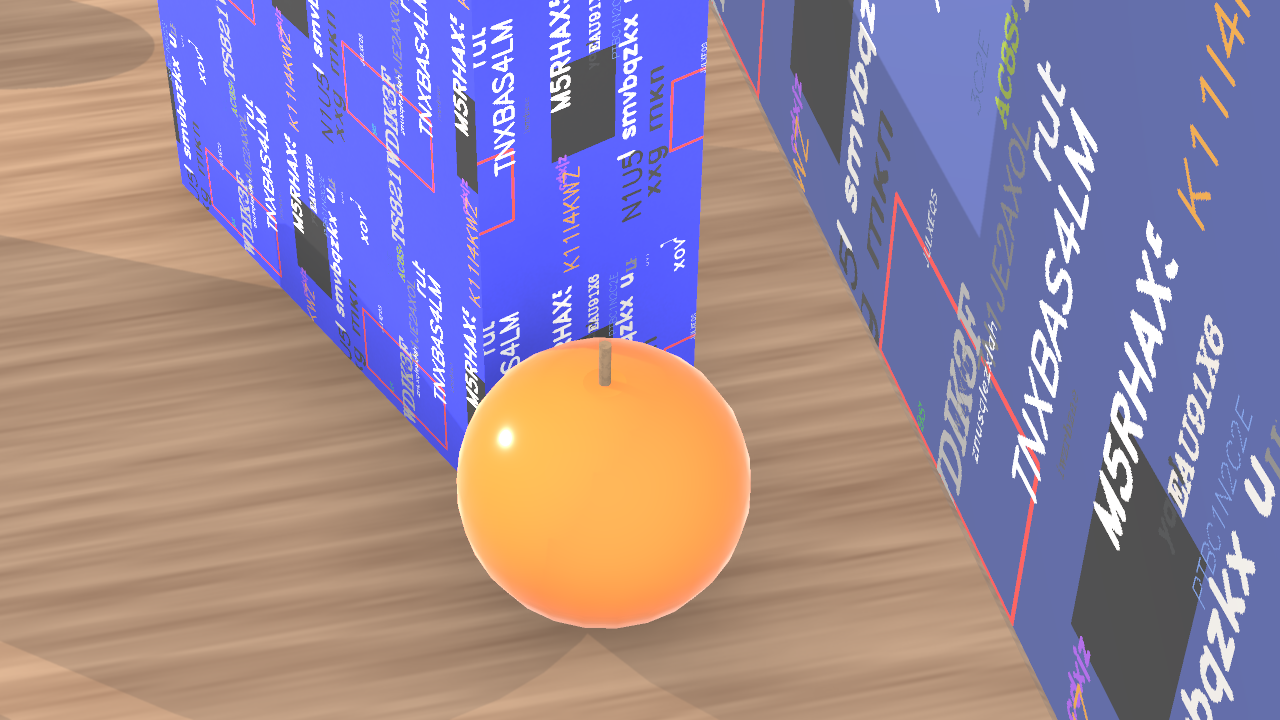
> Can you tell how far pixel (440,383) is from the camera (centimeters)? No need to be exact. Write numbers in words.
fifty-five centimetres
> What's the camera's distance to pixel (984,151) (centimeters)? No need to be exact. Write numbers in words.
sixty-five centimetres
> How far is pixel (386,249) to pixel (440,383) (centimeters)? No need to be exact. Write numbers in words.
three centimetres
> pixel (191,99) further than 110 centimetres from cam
no
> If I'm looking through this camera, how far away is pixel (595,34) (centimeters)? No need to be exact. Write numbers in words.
forty-nine centimetres
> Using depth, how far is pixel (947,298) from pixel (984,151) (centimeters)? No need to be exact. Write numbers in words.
six centimetres
